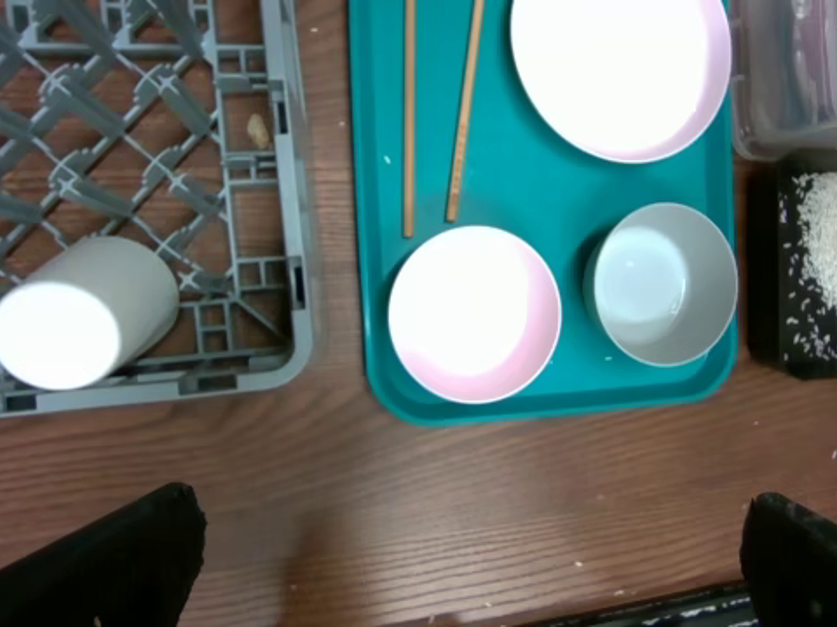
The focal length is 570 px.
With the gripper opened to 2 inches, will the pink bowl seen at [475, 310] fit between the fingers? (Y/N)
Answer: N
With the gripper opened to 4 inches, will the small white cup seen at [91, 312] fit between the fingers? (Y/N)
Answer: Y
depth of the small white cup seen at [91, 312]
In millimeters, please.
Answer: 271 millimeters
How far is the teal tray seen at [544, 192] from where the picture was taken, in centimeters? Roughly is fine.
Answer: 44 centimeters
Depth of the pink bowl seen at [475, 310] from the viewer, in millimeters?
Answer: 412 millimeters
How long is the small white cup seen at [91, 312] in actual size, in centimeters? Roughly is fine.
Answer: 10 centimeters
